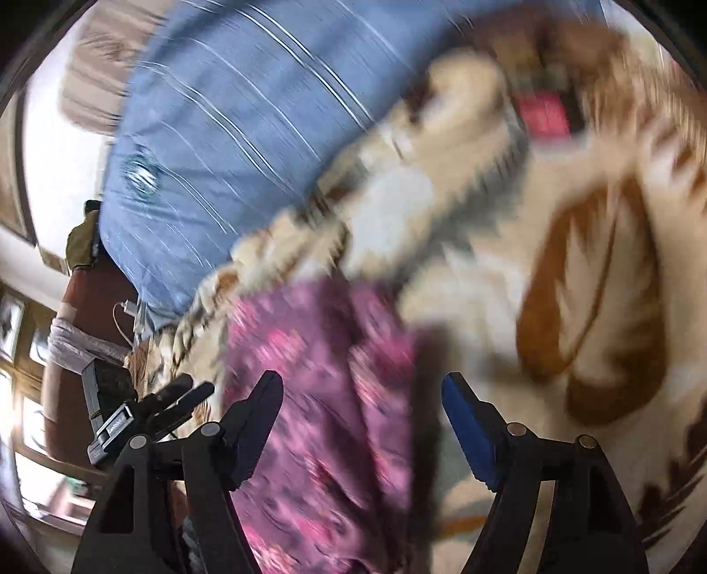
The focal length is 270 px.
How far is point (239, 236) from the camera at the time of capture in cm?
42.9

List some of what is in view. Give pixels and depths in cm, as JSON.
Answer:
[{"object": "blanket", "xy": [552, 286], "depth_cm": 11.4}, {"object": "red-labelled jar", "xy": [543, 114], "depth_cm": 12.9}]

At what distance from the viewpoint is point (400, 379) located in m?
0.151

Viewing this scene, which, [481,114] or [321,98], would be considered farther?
[321,98]

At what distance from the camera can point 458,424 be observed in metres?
0.090

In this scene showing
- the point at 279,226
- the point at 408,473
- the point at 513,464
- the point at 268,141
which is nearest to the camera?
the point at 513,464

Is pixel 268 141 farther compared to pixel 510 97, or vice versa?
pixel 268 141

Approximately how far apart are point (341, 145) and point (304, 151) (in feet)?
0.161

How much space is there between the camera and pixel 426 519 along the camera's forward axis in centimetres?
12.5

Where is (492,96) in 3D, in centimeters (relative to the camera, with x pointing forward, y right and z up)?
(15.3, 11.0, 16.8)

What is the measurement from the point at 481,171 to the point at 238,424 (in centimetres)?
22.1

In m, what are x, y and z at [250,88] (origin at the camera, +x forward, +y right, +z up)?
(0.235, -0.133, 0.262)

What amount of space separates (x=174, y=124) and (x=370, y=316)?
42.2cm

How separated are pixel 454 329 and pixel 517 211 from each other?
89 millimetres

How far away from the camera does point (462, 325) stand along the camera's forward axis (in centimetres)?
14.8

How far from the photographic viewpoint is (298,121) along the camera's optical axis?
0.263 metres

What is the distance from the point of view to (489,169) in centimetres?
17.4

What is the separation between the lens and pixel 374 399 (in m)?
0.149
